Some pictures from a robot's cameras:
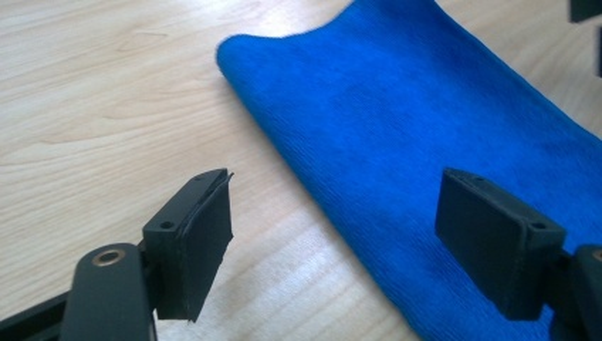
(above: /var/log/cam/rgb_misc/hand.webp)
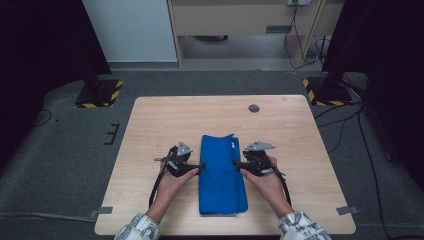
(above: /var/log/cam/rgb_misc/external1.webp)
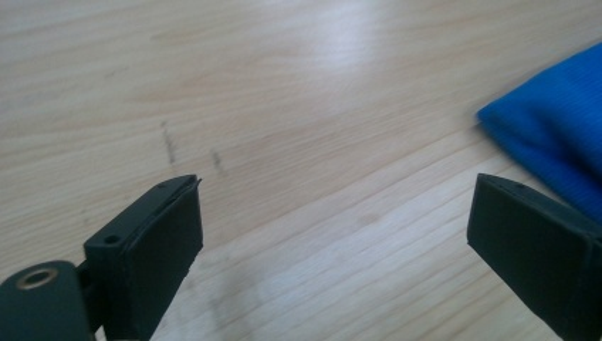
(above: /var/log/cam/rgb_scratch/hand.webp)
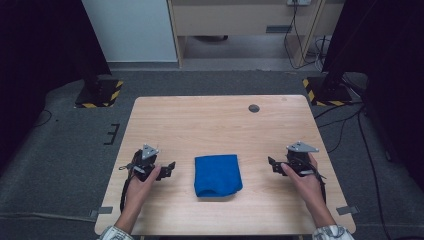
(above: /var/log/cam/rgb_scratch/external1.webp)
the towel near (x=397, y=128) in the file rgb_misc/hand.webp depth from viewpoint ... 16.4 cm
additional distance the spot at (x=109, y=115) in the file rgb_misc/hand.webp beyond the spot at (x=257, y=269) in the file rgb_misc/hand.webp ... 3.9 cm
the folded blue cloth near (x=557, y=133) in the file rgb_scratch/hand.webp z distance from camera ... 15.1 cm
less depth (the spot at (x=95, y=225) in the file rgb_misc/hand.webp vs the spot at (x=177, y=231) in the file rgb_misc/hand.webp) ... The spot at (x=177, y=231) in the file rgb_misc/hand.webp
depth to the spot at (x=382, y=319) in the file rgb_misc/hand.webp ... 11.7 cm
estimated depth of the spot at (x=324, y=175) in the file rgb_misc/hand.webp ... 14.0 cm
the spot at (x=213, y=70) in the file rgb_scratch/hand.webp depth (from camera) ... 19.4 cm
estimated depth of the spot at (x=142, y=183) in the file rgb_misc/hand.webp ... 14.2 cm
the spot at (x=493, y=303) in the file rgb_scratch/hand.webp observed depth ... 12.2 cm
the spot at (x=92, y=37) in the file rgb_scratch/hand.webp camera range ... 21.0 cm
